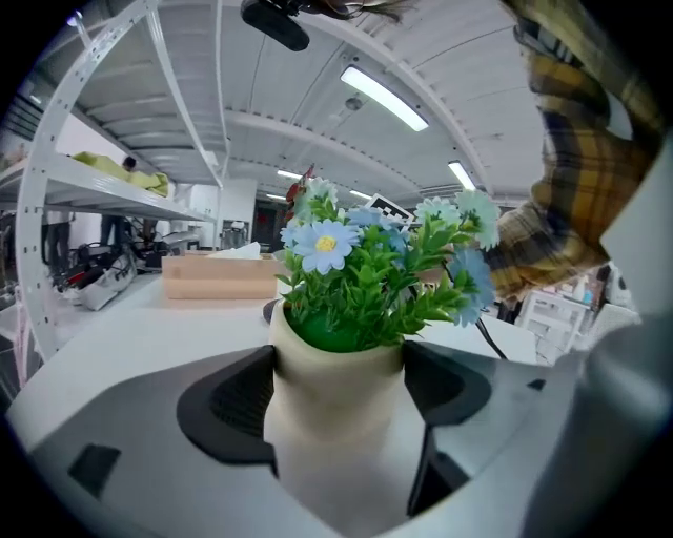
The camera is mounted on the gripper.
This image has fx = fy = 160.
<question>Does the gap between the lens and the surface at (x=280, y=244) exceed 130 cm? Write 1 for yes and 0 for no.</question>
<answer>1</answer>
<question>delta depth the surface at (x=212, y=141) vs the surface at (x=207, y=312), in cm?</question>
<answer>92 cm.</answer>
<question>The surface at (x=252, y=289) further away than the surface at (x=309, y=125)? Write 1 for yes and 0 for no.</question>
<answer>0</answer>
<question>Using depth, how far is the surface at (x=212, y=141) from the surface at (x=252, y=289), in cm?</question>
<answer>Best guess: 198 cm.</answer>
